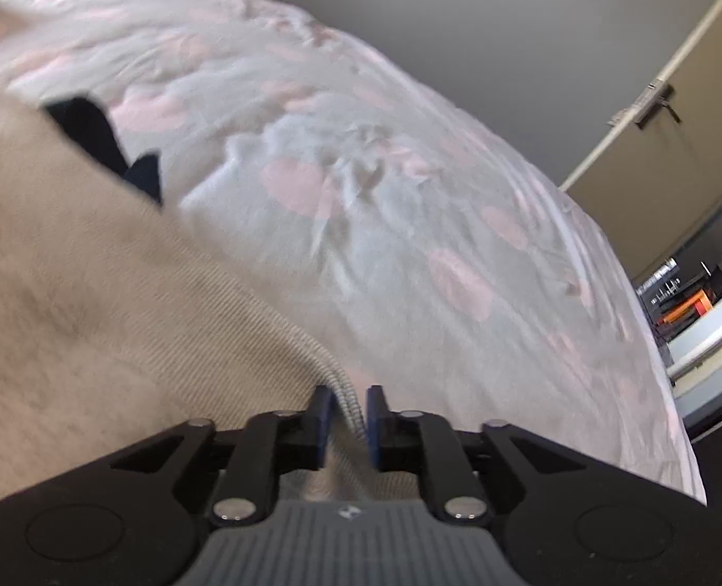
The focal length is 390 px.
In this photo, of the spot at x=484, y=351 and the handle near x=657, y=100, the more distant one is the handle near x=657, y=100.
The spot at x=392, y=71 appears at a camera distance of 75.6 centimeters.
The distance from the spot at x=107, y=425 to the handle near x=657, y=100 is 182.0 centimeters.
Taking depth into account, the spot at x=484, y=351 and the spot at x=26, y=237 are 29.2 centimeters apart.
From the viewpoint of this photo, the spot at x=460, y=15 is 126.9 centimeters away.
